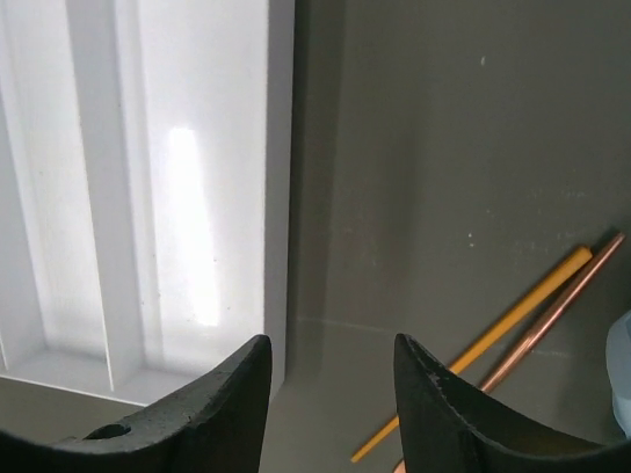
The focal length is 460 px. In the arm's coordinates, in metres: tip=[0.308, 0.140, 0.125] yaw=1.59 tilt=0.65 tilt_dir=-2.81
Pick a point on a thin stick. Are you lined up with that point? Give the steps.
Thin stick: pixel (579, 257)
Going straight down, the gripper lands at: (380, 269)
Gap right in the image ~ 0.100 m
Gap up in the image ~ 0.013 m
Image right, in the arm's axes = (cos(yaw), sin(yaw)) = (cos(1.59), sin(1.59)) = (-0.019, 1.000)
Image up, in the arm's axes = (-sin(yaw), cos(yaw)) = (-1.000, -0.019)
Move = gap right * image right + gap up * image up = 0.100 * (-0.019, 1.000) + 0.013 * (-1.000, -0.019) = (-0.015, 0.100) m
Goal = tip + move = (0.308, 0.140) + (-0.015, 0.100) = (0.293, 0.240) m
Distance to move = sqrt((-0.015)**2 + 0.100**2) = 0.101 m
Lined up (within 0.02 m)? 0.101 >= 0.02, so no
